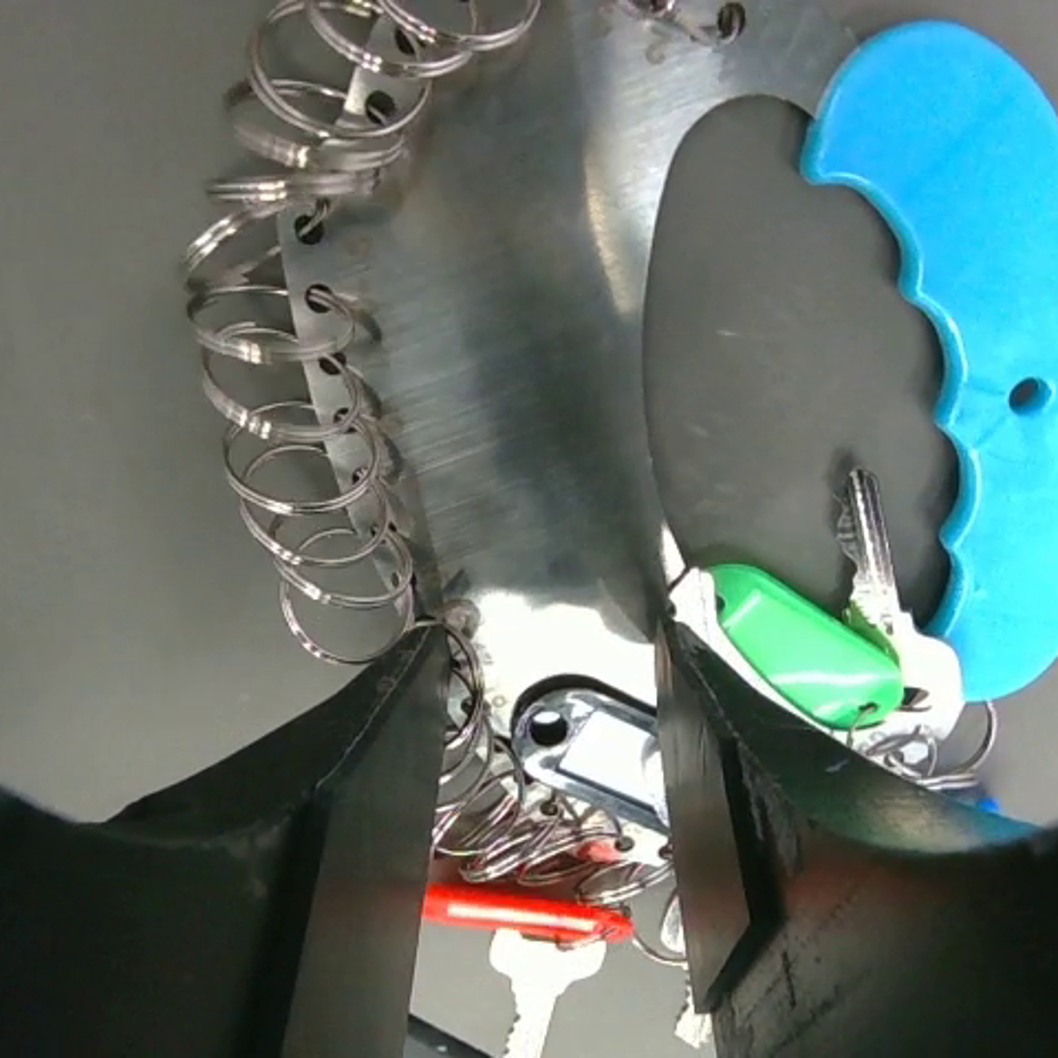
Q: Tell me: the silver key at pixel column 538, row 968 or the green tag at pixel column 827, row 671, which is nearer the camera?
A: the green tag
